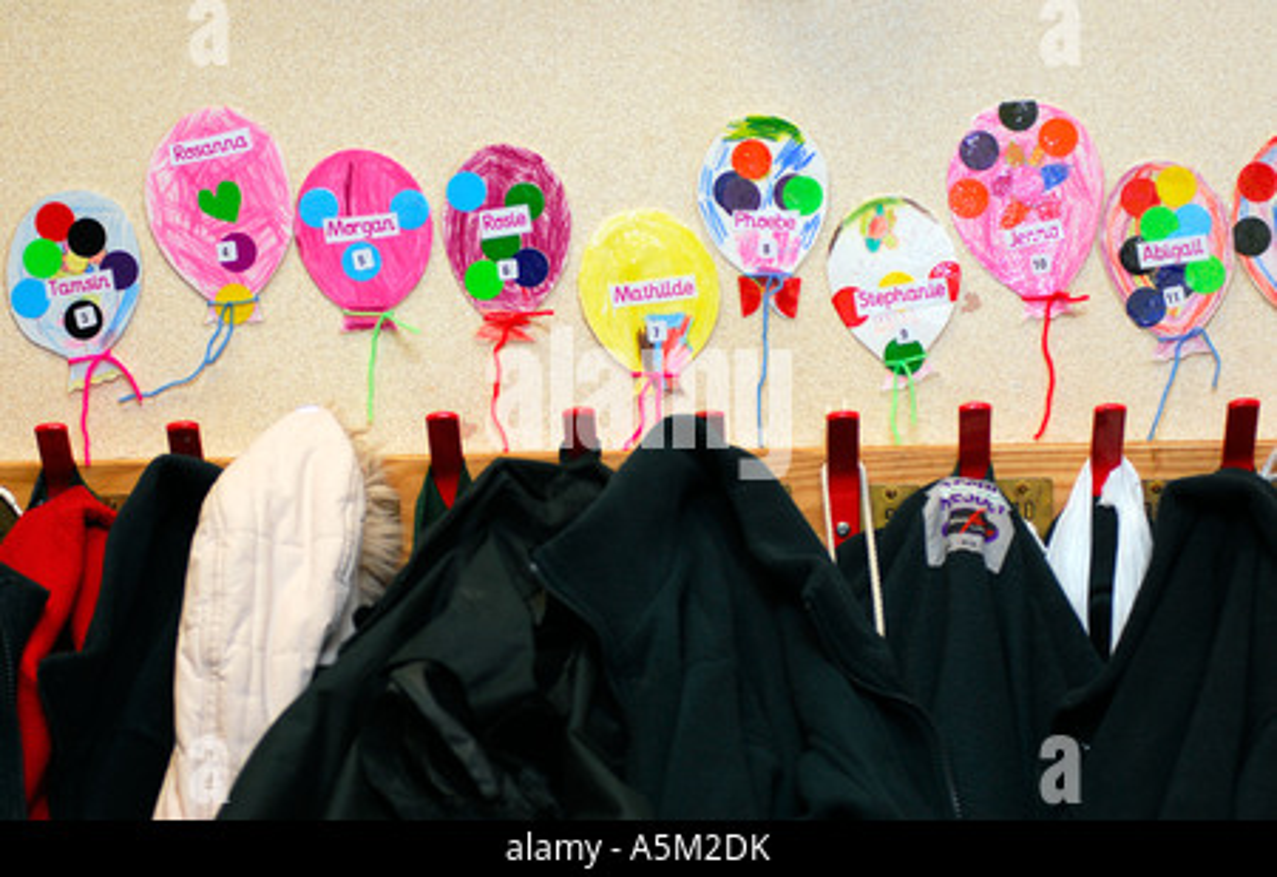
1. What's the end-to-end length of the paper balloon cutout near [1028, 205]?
about 10.3 inches
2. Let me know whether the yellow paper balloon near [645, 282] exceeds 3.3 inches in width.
yes
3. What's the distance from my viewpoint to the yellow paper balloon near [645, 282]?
about 38.9 inches
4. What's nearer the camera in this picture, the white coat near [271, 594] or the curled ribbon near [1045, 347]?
the white coat
